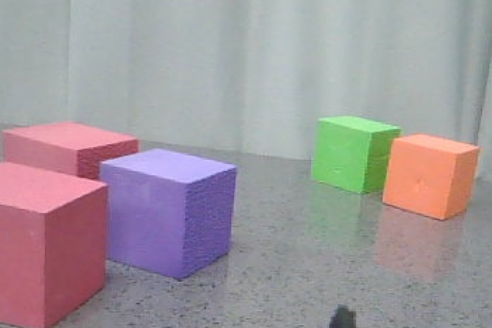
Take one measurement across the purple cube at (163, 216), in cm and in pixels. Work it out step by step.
Physical size ≈ 7.9 cm
Edges: (158, 272), (170, 152)
Size in the image = √((170 - 158)² + (272 - 152)²) = 121 px
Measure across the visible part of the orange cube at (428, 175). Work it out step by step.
Physical size ≈ 7.9 cm
Edges: (388, 167), (472, 185)
Size in the image = √((472 - 388)² + (185 - 167)²) = 86 px
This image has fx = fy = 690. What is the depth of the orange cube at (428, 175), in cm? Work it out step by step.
Depth = focal length · physical size / size in the image = 690 · 7.9 / 86 = 63.4 cm
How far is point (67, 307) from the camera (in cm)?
35.1
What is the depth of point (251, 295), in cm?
40.4
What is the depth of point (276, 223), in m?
0.54
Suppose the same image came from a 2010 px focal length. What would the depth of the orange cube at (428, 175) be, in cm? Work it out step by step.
Depth = focal length · physical size / size in the image = 2010 · 7.9 / 86 = 184.6 cm
